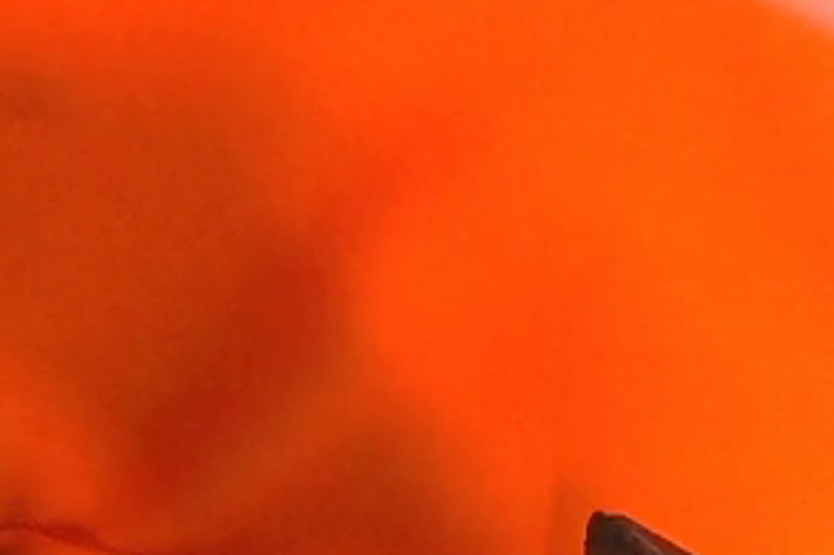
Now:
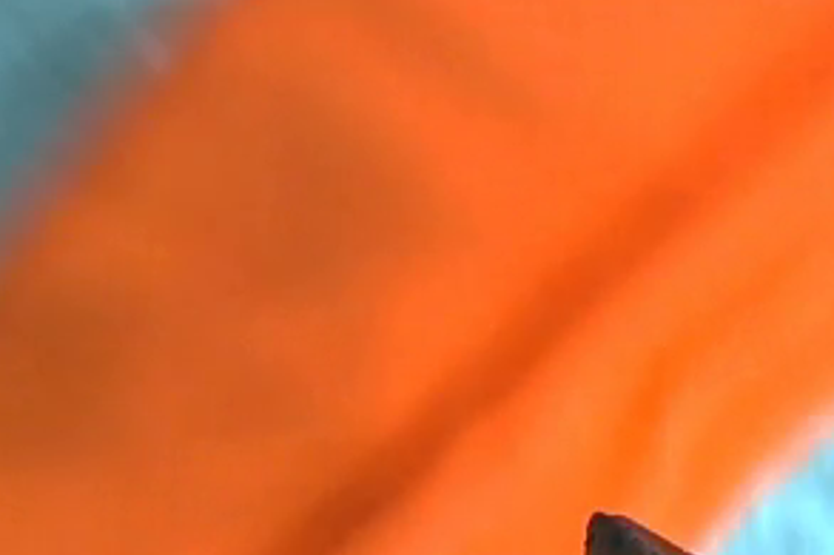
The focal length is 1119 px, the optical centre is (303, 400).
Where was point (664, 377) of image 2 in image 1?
out of view
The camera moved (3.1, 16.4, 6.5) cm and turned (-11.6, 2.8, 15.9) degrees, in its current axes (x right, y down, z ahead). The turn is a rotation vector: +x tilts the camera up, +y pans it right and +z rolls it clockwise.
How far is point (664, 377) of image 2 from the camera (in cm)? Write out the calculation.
In image 1: out of view, so can't triangulate
Estimated depth ≈ 26.5 cm
